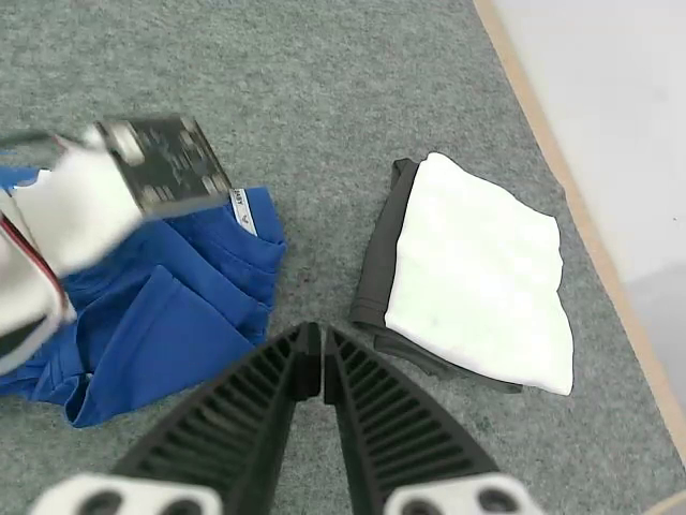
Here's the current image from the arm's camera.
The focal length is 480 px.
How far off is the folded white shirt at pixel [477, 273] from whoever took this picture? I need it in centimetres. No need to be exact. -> roughly 38 centimetres
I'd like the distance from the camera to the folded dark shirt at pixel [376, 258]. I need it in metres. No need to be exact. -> roughly 0.37 metres
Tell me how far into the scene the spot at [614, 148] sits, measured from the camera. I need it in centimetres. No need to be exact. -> roughly 50 centimetres
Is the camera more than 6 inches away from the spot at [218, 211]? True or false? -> true
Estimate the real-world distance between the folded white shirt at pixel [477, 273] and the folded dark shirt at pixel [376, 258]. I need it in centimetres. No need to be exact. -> roughly 8 centimetres
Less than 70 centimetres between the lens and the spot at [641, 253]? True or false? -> true
